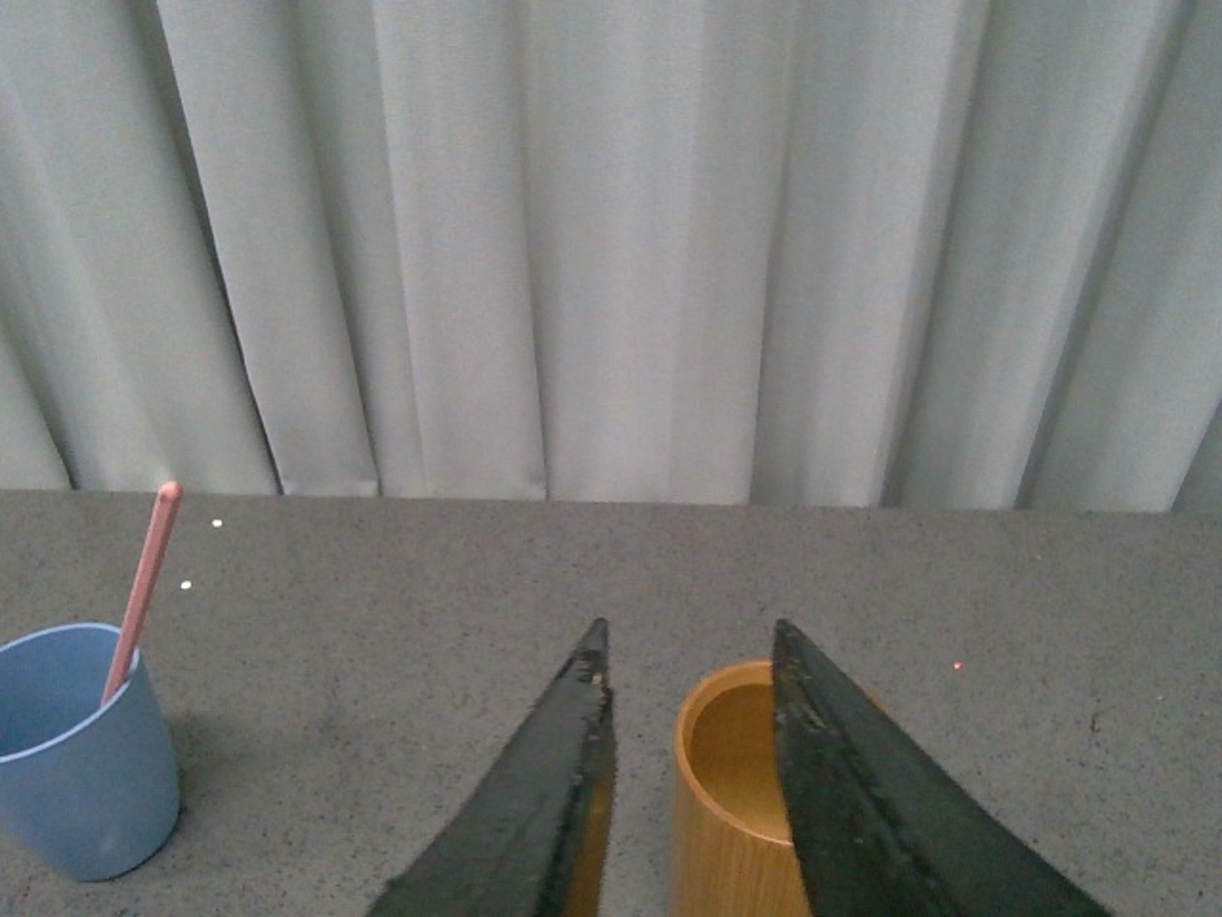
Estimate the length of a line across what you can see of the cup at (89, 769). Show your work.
Physical size ≈ 11.6 cm
Opposite edges: (89, 623), (89, 879)
Apparent size = 879 - 623 = 256 px
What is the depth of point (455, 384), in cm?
57.1
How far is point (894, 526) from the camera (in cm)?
60.2
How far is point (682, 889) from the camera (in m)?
0.29
